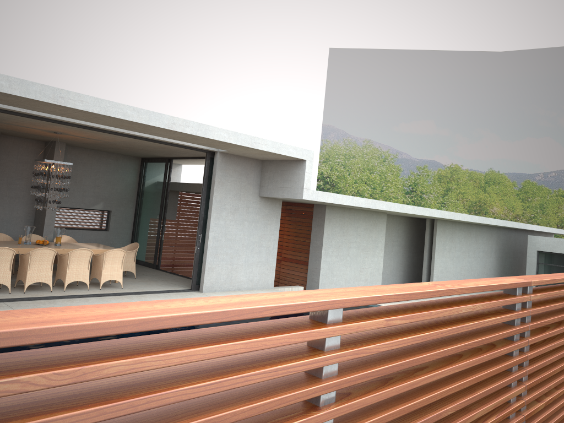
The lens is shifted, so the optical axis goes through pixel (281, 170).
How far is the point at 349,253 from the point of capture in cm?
1510

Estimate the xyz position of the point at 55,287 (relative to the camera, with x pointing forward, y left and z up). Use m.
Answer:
(9.94, 4.62, -2.38)

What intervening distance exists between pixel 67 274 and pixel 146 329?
9638 millimetres

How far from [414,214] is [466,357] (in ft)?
44.2

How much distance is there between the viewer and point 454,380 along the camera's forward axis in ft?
7.27

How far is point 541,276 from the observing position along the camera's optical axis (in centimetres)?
331

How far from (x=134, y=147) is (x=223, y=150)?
2.76 metres

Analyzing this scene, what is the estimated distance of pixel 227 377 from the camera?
4.01 ft

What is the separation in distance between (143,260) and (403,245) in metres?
10.9

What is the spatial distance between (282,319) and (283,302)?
0.63ft

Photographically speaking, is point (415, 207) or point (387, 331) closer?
point (387, 331)

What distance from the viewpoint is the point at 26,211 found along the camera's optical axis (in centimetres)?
1290

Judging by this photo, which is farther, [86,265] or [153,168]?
[153,168]

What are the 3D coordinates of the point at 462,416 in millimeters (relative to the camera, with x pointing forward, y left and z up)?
(2259, -840, -1139)

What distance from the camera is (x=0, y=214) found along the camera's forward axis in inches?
490

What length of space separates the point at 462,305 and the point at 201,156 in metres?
11.1

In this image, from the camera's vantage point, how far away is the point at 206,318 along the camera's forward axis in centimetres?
117

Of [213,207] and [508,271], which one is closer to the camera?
[213,207]

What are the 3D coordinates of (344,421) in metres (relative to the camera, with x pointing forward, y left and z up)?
(1.65, -0.21, -0.85)

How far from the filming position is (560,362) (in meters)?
3.44

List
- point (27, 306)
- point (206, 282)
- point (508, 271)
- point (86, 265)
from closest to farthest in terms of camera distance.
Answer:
1. point (27, 306)
2. point (86, 265)
3. point (206, 282)
4. point (508, 271)

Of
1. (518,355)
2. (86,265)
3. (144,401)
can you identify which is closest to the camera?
(144,401)

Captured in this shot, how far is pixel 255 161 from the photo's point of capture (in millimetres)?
12229
